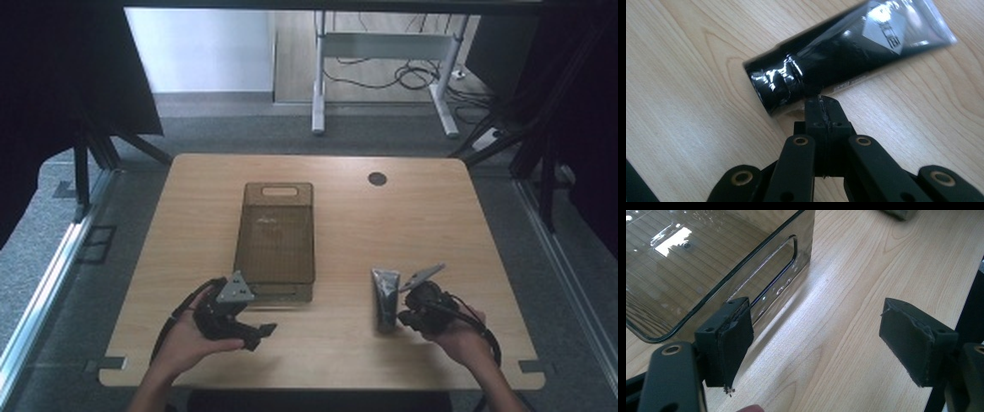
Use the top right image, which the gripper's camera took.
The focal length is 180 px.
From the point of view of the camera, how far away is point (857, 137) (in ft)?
0.243

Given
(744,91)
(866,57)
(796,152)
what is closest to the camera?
(796,152)

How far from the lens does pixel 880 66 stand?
0.378 ft

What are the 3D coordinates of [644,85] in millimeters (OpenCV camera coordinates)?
(-118, -11, 134)

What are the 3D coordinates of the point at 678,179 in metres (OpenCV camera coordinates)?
(-0.087, 0.055, 0.126)

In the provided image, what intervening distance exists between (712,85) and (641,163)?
7.2 cm

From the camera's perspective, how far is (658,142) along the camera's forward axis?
129mm

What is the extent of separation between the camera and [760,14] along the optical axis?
0.140 metres

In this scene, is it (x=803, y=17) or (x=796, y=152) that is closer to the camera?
(x=796, y=152)

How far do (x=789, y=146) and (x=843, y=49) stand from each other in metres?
0.070

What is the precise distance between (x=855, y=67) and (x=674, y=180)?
5.63 inches

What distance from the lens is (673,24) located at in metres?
0.139

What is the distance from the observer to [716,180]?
0.412 feet

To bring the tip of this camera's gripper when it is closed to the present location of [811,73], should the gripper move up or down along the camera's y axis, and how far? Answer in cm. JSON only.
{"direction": "up", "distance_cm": 2.3}

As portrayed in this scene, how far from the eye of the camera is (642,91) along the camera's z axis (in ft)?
0.437

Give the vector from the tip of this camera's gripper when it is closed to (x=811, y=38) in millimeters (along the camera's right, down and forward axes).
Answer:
(-5, -45, 1)

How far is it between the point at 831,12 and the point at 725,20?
81 millimetres

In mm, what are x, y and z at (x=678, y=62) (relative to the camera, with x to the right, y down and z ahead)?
(-94, -29, 136)

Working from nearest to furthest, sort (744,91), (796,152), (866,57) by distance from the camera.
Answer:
(796,152)
(866,57)
(744,91)

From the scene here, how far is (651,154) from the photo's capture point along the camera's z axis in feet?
0.419

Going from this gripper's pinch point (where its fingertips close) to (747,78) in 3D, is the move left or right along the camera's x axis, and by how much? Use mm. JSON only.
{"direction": "left", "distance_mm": 51}

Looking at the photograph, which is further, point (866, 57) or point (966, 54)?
point (966, 54)

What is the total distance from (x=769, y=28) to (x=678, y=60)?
0.236 ft

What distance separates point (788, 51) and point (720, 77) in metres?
0.057

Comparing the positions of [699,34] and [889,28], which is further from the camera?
[699,34]

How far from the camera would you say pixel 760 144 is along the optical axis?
128 mm

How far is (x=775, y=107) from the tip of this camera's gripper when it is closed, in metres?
0.027
